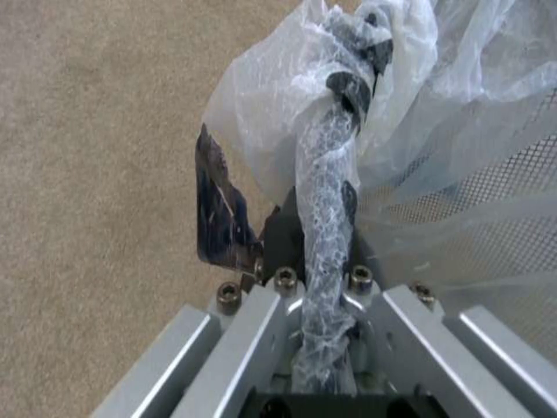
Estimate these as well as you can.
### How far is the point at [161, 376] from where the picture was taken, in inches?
2.7 in

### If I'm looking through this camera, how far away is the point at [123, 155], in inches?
14.2 in

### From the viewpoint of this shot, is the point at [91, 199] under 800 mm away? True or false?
true

